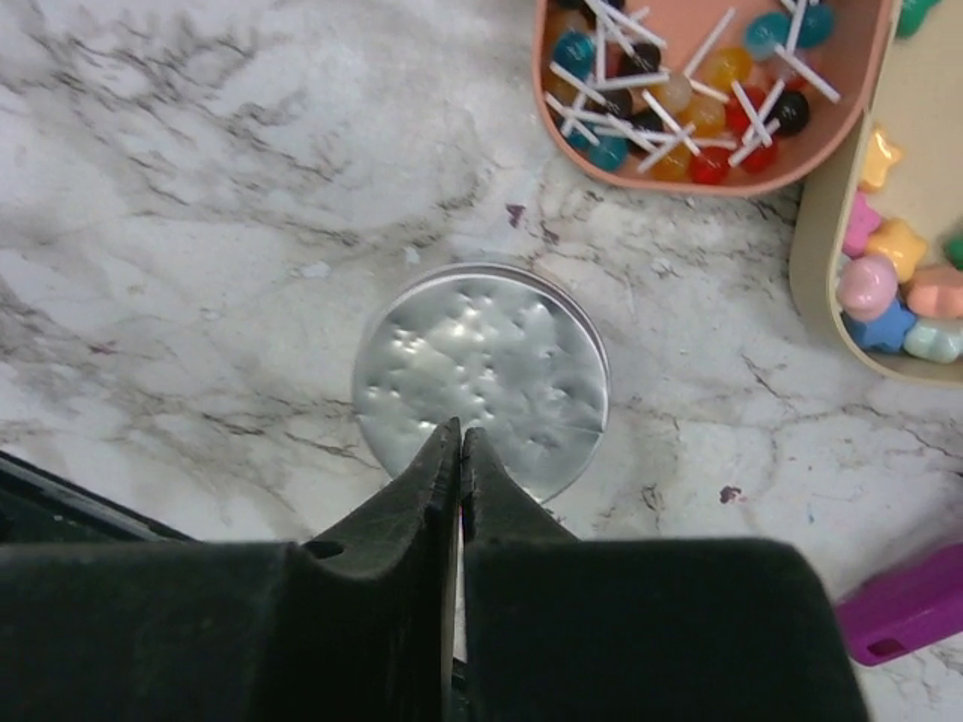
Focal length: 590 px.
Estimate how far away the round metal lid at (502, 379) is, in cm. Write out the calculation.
Real size ≈ 8.0 cm
Opposite edges: (358, 356), (606, 396)
Size in the image = √((606 − 358)² + (396 − 356)²) = 251 px
Depth = focal length × real size ÷ size in the image = 590 × 8.0 ÷ 251 = 18.8 cm
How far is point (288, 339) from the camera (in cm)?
26.1
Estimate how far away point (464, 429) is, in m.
0.19
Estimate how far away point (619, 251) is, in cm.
23.7
